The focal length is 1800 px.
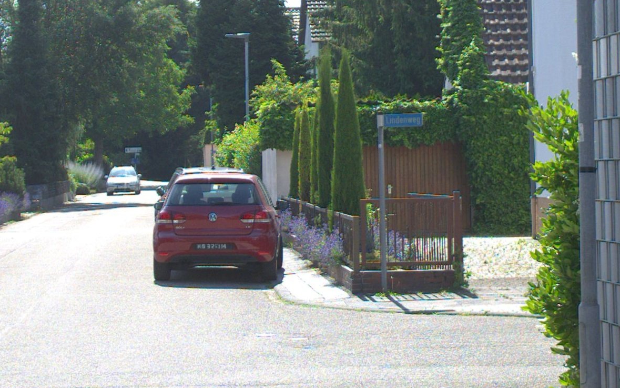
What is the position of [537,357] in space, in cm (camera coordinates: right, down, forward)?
(185, 132, 1469)

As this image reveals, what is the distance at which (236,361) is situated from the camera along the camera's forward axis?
14.5 metres

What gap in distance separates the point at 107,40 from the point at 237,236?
49.5 m

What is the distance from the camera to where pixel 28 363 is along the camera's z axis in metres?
14.6

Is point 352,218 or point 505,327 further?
point 352,218

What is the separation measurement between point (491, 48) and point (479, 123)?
1799 millimetres

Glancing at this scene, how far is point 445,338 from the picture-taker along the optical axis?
1644 centimetres

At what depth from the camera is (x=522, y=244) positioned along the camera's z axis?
3008 cm

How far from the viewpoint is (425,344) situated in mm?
15793

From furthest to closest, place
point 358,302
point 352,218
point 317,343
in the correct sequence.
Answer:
point 352,218 → point 358,302 → point 317,343

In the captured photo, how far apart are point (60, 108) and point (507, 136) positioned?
36321mm

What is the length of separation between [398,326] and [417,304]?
8.33 ft

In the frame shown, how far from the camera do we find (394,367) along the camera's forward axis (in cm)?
1379

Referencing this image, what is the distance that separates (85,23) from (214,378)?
2336 inches

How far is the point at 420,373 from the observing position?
13.5 m

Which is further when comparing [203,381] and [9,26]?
[9,26]

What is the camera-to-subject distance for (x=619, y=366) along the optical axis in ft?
29.8

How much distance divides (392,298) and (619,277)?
1203cm

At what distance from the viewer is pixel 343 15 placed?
76.0m

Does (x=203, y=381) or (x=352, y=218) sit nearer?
(x=203, y=381)

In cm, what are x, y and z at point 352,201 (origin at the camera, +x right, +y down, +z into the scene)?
(58, 10, 2464)

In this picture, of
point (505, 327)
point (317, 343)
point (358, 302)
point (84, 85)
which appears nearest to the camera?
point (317, 343)

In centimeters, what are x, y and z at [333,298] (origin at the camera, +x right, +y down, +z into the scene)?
(28, 124, 2144)
